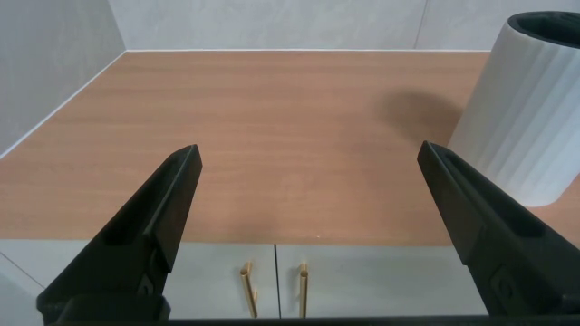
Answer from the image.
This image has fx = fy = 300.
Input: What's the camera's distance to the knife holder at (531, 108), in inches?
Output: 11.1
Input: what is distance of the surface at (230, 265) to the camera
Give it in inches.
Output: 13.8
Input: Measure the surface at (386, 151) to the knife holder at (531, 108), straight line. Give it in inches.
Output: 6.8
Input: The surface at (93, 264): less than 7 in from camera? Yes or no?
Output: Yes
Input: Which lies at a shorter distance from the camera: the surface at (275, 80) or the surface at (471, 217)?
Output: surface at (471, 217)
